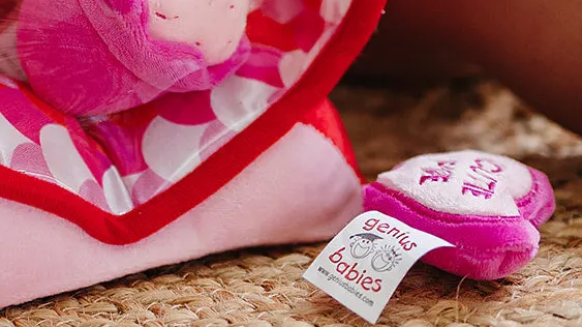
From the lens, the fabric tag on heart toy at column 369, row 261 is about five hundred forty-two millimetres away.
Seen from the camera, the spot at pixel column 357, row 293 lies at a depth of five hundred thirty-seven millimetres.
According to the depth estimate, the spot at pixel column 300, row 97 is five hundred eighty-two millimetres from the camera.
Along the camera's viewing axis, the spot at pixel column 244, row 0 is five hundred seventy-six millimetres out.
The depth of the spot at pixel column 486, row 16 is six hundred twenty-eight millimetres.
